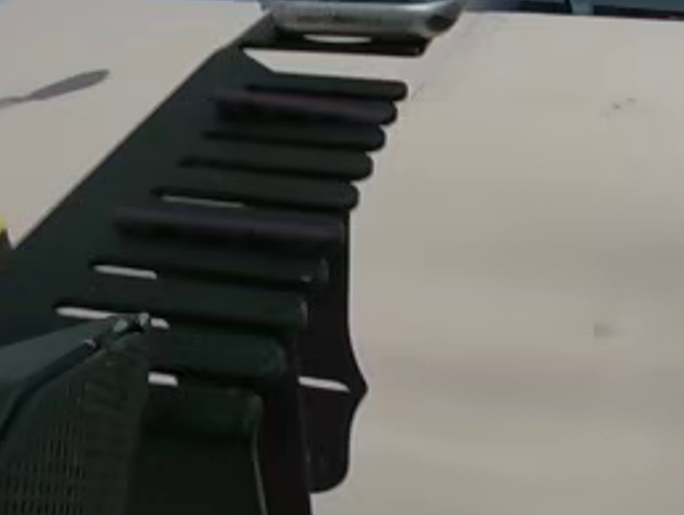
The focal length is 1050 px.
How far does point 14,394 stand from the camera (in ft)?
0.254

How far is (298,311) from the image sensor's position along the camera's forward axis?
0.454 ft

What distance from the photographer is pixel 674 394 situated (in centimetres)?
36.3

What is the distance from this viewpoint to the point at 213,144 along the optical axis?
0.585ft

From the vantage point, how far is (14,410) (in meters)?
0.076

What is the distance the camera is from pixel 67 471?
3.27 inches

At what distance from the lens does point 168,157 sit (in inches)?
6.92

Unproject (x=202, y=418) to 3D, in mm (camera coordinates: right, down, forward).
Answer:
(-16, 19, 124)

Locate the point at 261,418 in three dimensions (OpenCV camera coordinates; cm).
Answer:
(-1.0, 2.0, 12.8)

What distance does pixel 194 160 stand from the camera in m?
0.176

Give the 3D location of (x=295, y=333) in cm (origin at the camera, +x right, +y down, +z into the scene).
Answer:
(-0.6, 1.0, 13.7)

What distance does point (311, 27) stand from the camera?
0.630 feet
